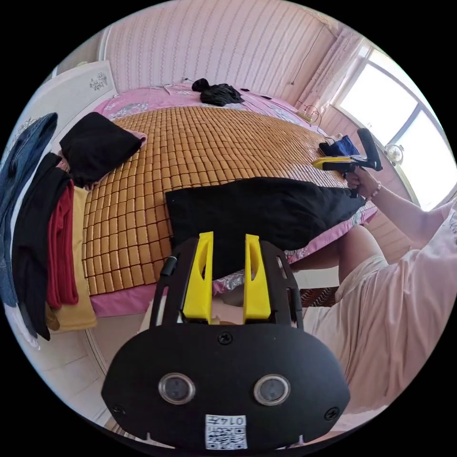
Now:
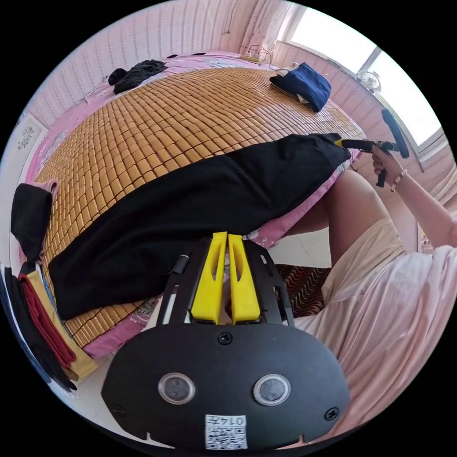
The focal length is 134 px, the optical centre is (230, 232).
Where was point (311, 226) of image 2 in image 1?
[324, 263]
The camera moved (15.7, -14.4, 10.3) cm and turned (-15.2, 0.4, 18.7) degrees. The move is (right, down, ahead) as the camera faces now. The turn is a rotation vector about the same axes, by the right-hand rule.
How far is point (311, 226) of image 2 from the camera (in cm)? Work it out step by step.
Match in image 1: (324, 263)
Lens distortion: too large to triangulate
Depth: about 55.3 cm
